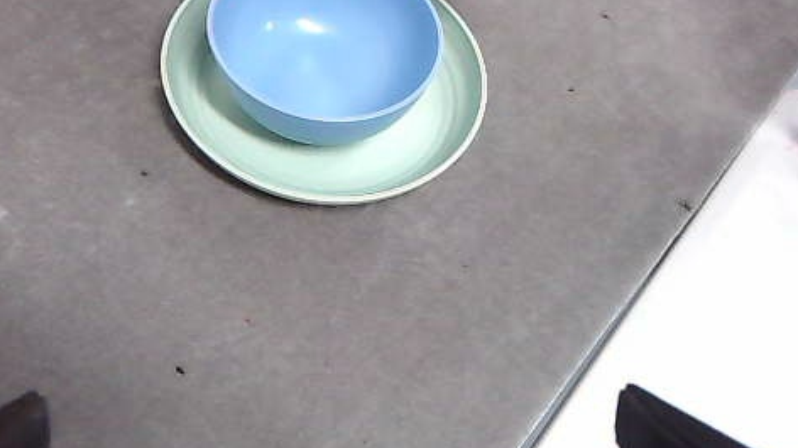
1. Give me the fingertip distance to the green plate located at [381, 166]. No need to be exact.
0.34 m
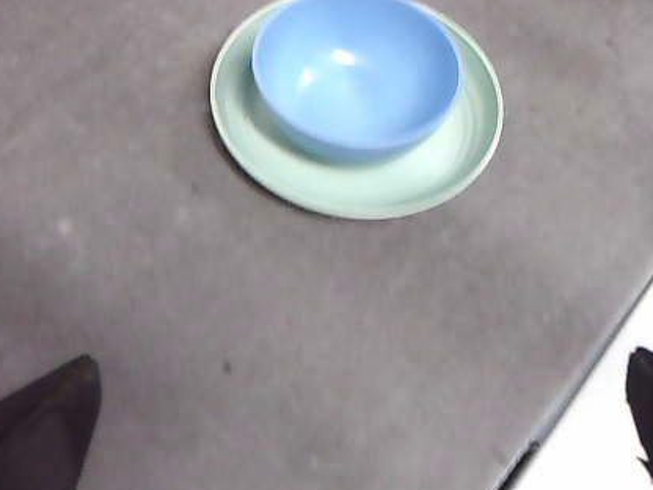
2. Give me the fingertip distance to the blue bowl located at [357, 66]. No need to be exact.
0.42 m
